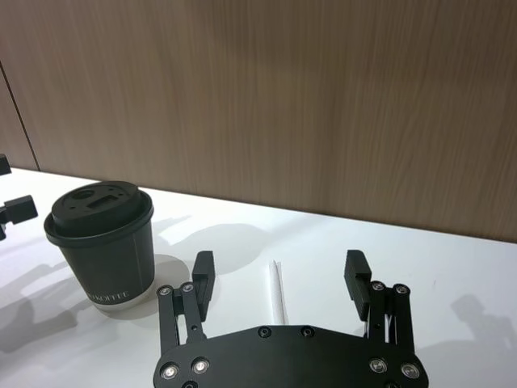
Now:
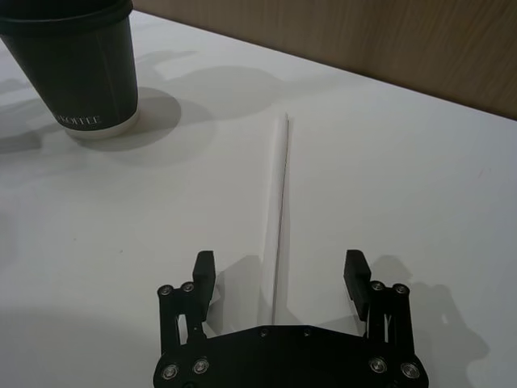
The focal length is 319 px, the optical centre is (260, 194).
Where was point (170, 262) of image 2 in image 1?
out of view
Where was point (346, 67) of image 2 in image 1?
[311, 210]
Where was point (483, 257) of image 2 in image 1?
[453, 359]
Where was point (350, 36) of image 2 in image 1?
[309, 189]
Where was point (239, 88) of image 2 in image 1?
[231, 242]
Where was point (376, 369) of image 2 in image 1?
on the gripper
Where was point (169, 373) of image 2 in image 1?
on the gripper
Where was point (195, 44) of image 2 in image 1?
[189, 208]
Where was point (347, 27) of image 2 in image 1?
[306, 183]
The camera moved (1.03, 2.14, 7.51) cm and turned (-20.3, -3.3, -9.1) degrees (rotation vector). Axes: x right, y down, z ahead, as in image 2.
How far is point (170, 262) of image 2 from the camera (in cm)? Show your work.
Match in image 1: out of view, so can't triangulate
Depth by eye: about 19.1 cm
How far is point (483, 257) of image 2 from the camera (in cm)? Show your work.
Match in image 1: (453, 359)
Lens distortion: small
With the camera's turn undone = (453, 359) rotated by (20.3, 3.3, 9.1) degrees = (436, 263)
Disparity in x = 436 - 483 = -47 px
Pixels from centre = 436 - 260 = 176 px
Depth = (focal length * move right - pixels from centre * move ahead) / disparity = (319 * 1.03 - 176 * 7.51) / (-47) = (328.57 - 1321.76) / (-47) = -993.19 / (-47) = 21.1 cm
